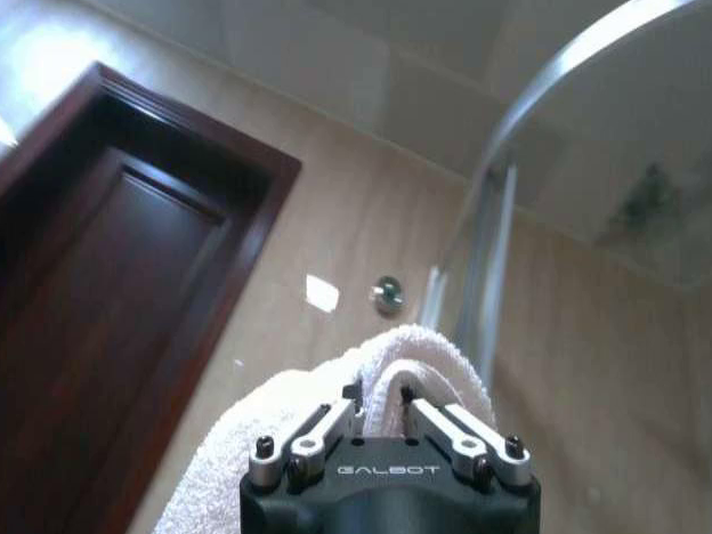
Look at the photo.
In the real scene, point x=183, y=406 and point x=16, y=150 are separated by 34 inches, point to point.
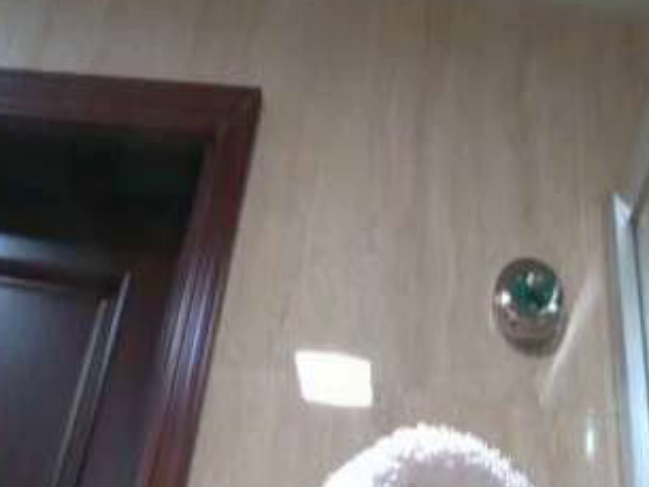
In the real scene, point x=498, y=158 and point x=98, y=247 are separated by 25 inches, point to point.
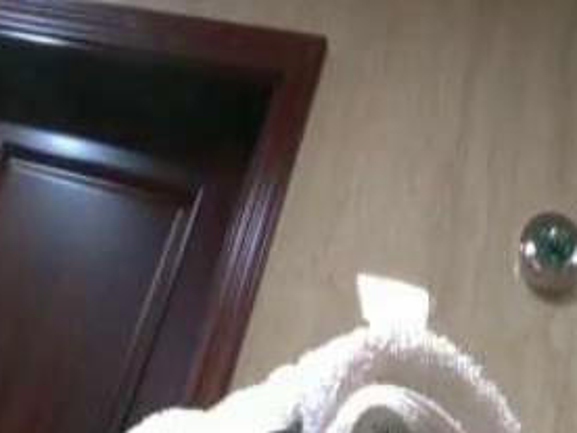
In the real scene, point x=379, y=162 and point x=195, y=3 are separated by 18 inches, point to point.
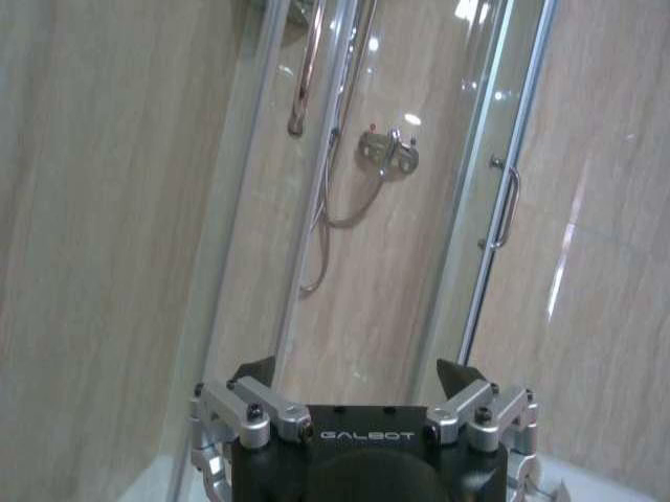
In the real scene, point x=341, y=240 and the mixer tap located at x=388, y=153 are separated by 8 inches, point to point.
